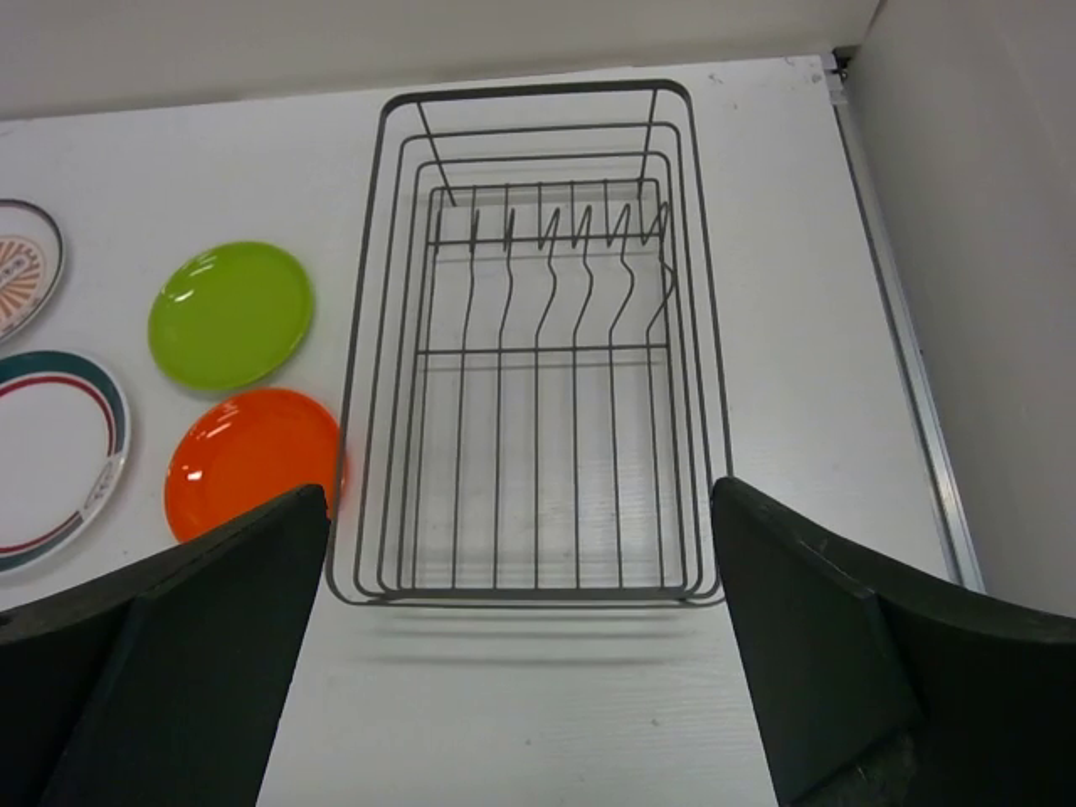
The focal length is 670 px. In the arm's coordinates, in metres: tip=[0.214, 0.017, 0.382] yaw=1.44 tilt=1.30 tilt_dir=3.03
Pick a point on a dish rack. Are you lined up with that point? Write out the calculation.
Dish rack: pixel (535, 407)
Spot straight below the gripper: (577, 640)
Error right in the picture: about -0.028 m
Error up in the picture: about 0.180 m
Picture right, in the arm's axes = (cos(yaw), sin(yaw)) = (cos(1.44), sin(1.44)) = (0.130, 0.991)
Picture up, in the arm's axes = (-sin(yaw), cos(yaw)) = (-0.991, 0.130)
Move = error right * picture right + error up * picture up = -0.028 * (0.130, 0.991) + 0.180 * (-0.991, 0.130) = (-0.182, -0.004) m
Goal = tip + move = (0.214, 0.017) + (-0.182, -0.004) = (0.032, 0.013) m
Length of the move = sqrt((-0.182)^2 + (-0.004)^2) = 0.182 m
Lined up (within 0.02 m)? 0.182 >= 0.02, so no
